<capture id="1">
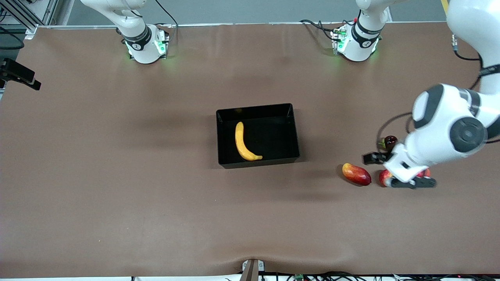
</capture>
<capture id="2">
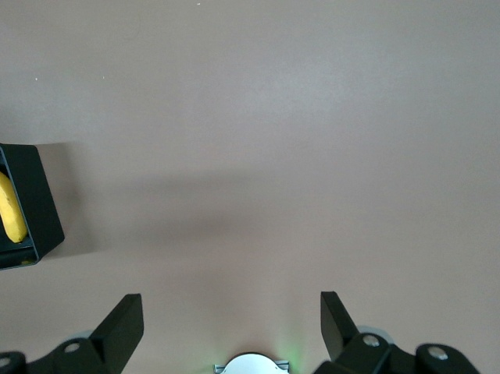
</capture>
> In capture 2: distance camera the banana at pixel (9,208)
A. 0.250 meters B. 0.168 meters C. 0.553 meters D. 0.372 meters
C. 0.553 meters
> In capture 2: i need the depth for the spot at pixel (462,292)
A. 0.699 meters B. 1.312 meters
A. 0.699 meters
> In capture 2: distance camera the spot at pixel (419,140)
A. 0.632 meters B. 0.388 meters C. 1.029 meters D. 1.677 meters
A. 0.632 meters
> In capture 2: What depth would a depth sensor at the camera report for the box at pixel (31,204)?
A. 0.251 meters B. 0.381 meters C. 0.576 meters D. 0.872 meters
C. 0.576 meters
